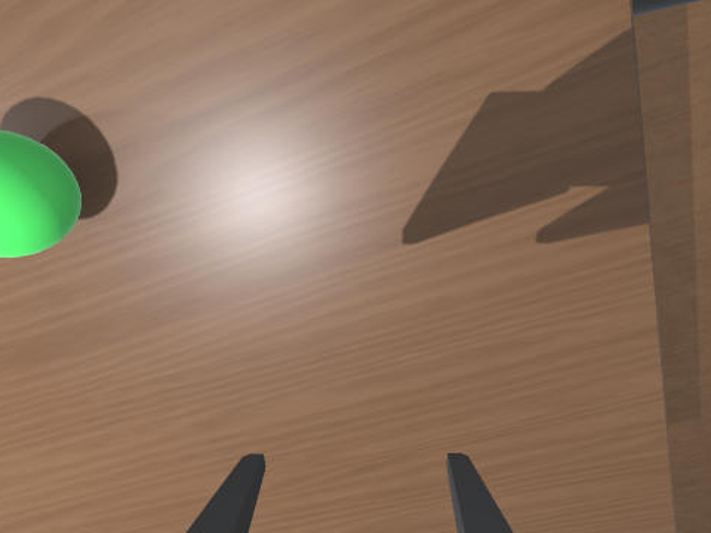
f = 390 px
Depth reading at pixel [314, 194] (m)?
Answer: 0.20
what depth is pixel [625, 404] at
I need it in m.
Answer: 0.24
In terms of distance to the camera, which is greater: pixel [387, 45] or pixel [323, 481]?
Answer: pixel [323, 481]
For this image, determine the depth of pixel [382, 409]. I need it in m.
Answer: 0.26
What's the distance to pixel [21, 430] from the camera position (m)?
Answer: 0.30
